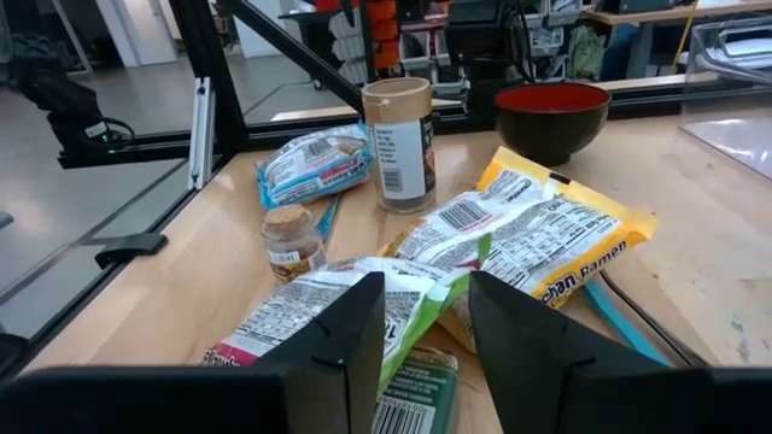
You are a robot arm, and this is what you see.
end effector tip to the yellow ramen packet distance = 15.7 cm.
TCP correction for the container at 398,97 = 0.3 cm to the left / 3.8 cm up.
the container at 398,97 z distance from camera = 31.1 cm.
